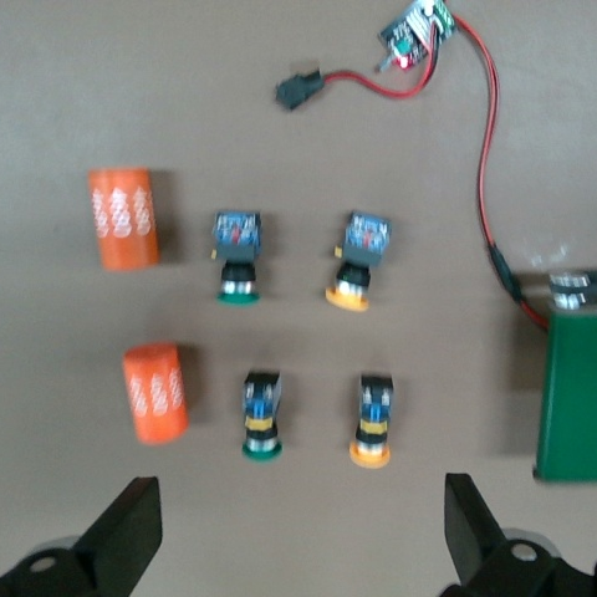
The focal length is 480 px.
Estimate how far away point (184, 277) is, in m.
0.435
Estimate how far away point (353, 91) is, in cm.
38.7
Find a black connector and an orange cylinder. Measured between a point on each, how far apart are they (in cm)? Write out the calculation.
Black connector: pixel (300, 87), depth ≈ 37.6 cm
Orange cylinder: pixel (121, 192), depth ≈ 37.4 cm
Offset across the image ≈ 16.2 cm
Depth offset = 37.6 - 37.4 = 0.2 cm
Straight-line distance = √(offset across the image² + depth offset²) = √(16.2² + 0.2²) = 16.2 cm
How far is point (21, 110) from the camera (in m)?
0.394
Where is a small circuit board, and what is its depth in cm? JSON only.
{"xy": [404, 37], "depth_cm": 36.8}
